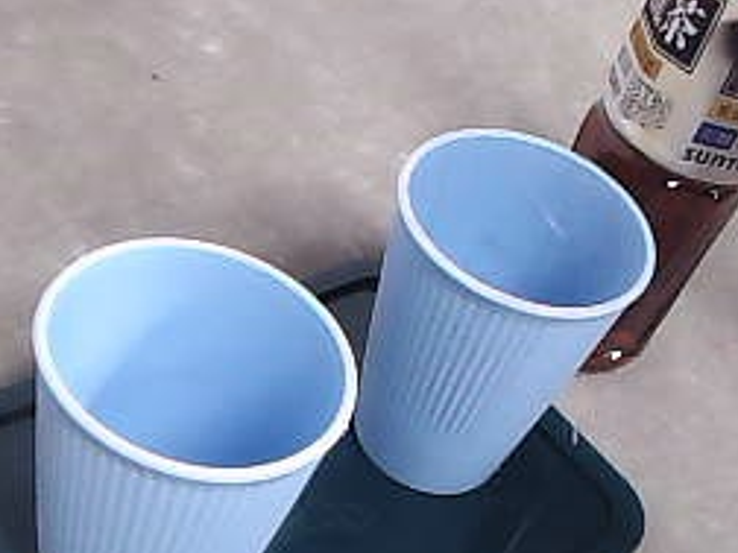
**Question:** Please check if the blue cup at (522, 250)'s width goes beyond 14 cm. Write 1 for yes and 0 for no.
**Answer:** 0

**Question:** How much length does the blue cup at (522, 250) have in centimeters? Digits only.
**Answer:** 11.9

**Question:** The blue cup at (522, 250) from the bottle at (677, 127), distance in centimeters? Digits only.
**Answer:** 6.8

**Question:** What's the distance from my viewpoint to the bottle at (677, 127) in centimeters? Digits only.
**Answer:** 45.7

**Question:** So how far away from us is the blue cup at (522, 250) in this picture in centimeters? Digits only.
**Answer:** 45.4

